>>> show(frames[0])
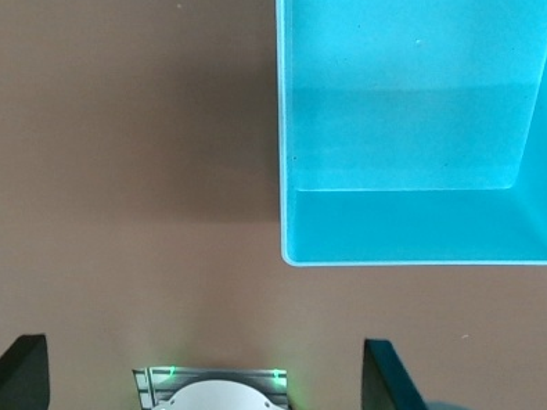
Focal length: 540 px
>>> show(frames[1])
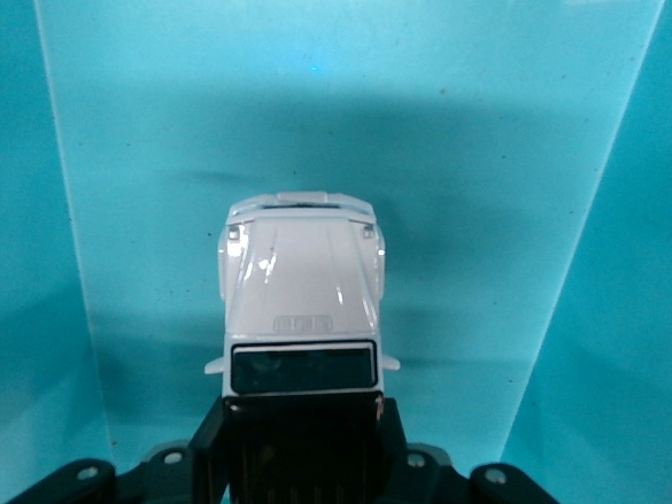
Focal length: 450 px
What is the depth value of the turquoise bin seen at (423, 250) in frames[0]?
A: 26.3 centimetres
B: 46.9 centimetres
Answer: B
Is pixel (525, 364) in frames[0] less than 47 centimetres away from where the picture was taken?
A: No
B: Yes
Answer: A
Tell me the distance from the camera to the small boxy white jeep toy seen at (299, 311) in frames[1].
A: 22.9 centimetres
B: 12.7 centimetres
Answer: B
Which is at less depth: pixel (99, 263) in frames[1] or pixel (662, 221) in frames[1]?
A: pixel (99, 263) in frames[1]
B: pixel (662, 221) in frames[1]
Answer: B
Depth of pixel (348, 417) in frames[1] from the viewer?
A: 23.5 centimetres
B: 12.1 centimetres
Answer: B
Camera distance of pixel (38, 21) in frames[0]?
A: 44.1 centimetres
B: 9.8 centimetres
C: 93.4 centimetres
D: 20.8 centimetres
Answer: A
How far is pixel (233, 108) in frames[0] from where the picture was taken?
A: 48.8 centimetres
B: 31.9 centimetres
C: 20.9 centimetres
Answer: A
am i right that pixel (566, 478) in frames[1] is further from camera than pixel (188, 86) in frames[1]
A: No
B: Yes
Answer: B
